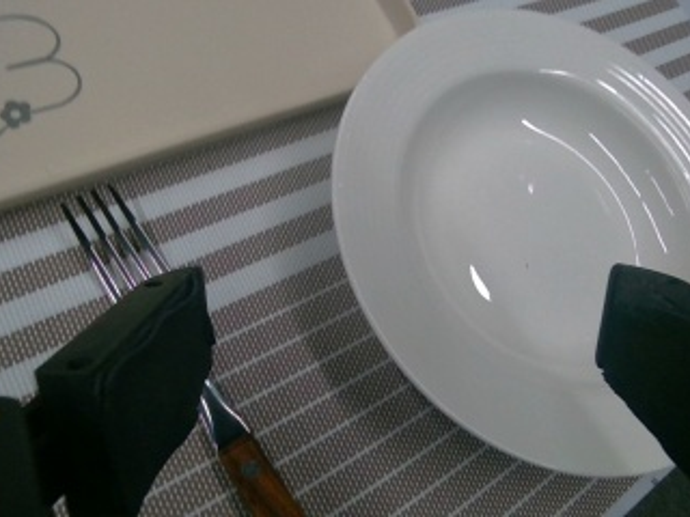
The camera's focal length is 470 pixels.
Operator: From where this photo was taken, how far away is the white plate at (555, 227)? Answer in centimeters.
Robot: 22 cm
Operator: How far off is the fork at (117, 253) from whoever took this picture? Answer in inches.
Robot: 7 in
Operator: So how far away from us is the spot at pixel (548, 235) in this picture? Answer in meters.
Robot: 0.22 m
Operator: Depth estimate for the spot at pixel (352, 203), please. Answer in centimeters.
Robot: 18 cm
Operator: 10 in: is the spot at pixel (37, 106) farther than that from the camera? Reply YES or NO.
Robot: NO
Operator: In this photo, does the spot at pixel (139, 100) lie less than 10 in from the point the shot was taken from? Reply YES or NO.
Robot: YES
